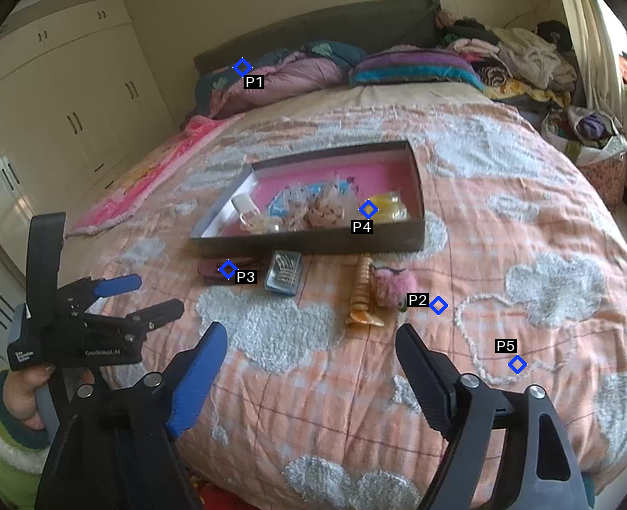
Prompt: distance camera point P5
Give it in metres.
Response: Relative to the camera, point P5 sits at a depth of 0.149m.

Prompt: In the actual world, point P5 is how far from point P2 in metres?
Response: Measured point to point, point P5 and point P2 are 0.094m apart.

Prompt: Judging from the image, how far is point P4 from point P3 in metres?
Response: The Euclidean distance from point P4 to point P3 measures 0.179m.

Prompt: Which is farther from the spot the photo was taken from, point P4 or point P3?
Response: Between point P4 and point P3, the one lying at greater depth is point P3.

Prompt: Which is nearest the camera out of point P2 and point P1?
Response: For point P2 versus point P1, closer to the camera is point P2.

